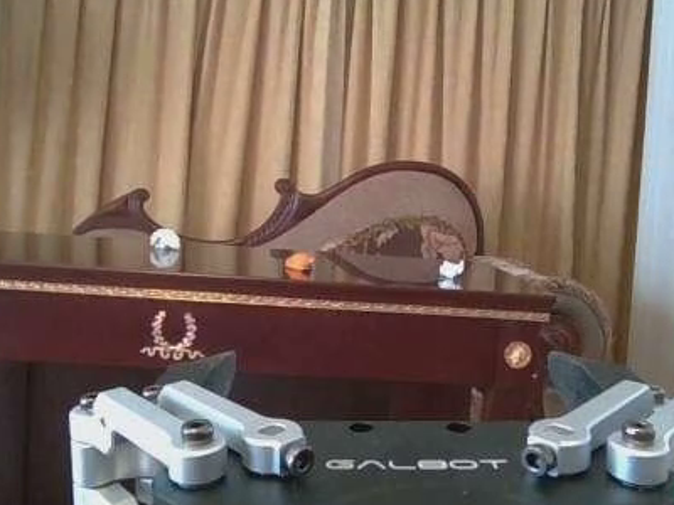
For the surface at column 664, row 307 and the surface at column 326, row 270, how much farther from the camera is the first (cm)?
140 centimeters

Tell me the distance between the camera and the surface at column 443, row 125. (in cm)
318 centimeters

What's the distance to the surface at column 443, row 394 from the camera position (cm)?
146 centimeters

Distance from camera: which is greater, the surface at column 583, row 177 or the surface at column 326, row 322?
the surface at column 583, row 177

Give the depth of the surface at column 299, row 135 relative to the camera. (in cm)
314 centimeters

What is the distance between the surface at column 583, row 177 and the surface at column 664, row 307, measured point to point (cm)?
90 centimeters

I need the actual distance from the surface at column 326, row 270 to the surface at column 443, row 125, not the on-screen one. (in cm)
219 centimeters

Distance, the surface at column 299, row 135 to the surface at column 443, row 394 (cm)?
194 centimeters

